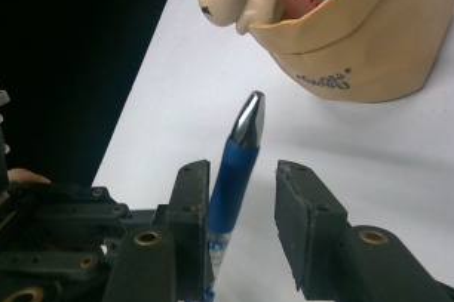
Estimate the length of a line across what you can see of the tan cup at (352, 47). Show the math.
True size ~ 7.9 cm
Edge pixels: (264, 47), (439, 47)
Apparent size = 439 - 264 = 175 px
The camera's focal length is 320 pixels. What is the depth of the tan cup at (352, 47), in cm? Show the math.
Distance = focal length * true size / apparent size = 320 * 7.9 / 175 = 14.4 cm
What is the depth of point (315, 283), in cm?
7.8
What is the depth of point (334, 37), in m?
0.129
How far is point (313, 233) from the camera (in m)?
0.075
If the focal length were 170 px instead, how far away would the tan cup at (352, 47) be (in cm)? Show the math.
Distance = focal length * true size / apparent size = 170 * 7.9 / 175 = 7.7 cm
